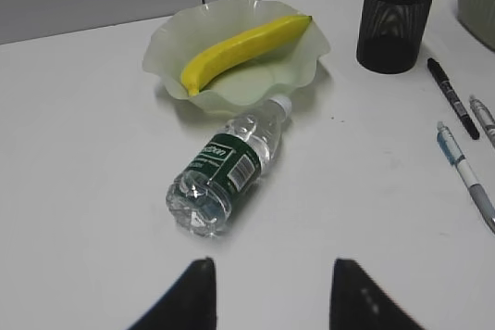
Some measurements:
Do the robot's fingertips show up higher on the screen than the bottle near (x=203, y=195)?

no

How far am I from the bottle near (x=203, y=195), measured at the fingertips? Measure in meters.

0.265 meters

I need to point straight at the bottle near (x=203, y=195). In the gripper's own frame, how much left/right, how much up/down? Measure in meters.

0.054 meters left / 0.081 meters down

